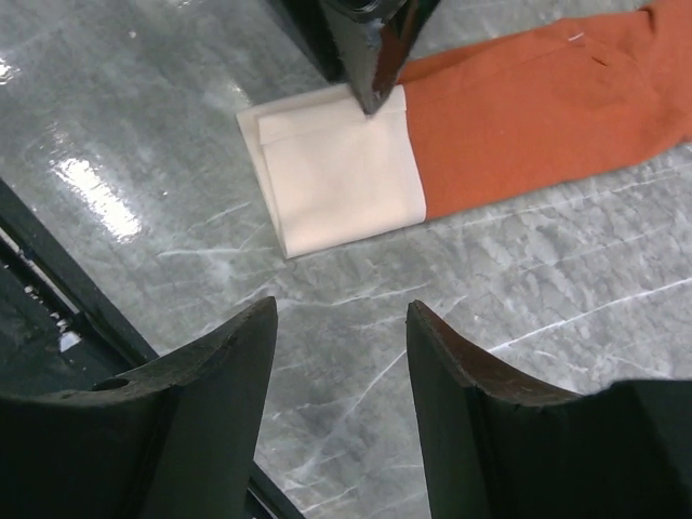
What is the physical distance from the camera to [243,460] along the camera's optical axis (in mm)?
108

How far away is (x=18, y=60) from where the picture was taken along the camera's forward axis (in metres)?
0.176

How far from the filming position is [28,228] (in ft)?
0.611

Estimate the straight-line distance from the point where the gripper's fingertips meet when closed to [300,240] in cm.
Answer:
7.2

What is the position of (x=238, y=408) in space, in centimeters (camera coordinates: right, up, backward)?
(-2.8, -3.7, -10.3)

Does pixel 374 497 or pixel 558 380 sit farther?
pixel 558 380

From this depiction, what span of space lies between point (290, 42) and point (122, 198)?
0.108 m

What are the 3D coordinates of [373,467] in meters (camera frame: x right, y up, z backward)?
(0.011, -0.122, -0.245)

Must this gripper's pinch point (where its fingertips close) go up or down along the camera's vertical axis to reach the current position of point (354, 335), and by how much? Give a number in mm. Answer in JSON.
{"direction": "down", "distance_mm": 24}

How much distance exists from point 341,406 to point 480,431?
7.34 inches

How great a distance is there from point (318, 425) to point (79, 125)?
0.614 ft

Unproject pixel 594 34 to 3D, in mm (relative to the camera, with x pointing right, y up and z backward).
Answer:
(136, 126, -238)

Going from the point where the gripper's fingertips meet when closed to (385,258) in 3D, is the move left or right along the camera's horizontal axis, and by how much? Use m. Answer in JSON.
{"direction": "right", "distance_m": 0.022}

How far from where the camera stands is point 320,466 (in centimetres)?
23.6

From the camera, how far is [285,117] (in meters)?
0.207

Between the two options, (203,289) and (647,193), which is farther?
(647,193)

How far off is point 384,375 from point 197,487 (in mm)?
170

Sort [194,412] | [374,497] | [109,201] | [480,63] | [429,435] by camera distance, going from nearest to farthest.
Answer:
[194,412] < [429,435] < [109,201] < [480,63] < [374,497]

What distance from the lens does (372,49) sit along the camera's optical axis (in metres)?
0.138

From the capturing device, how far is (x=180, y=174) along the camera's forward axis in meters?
0.198

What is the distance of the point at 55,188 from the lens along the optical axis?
18.5 centimetres

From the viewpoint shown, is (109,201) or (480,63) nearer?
(109,201)

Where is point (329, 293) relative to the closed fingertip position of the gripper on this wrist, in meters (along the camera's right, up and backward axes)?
(-0.008, -0.001, -0.076)

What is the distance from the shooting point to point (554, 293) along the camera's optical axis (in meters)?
0.265

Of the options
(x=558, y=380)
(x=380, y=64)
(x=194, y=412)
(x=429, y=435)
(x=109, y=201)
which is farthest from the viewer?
(x=558, y=380)

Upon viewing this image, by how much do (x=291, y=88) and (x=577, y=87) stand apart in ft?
0.531
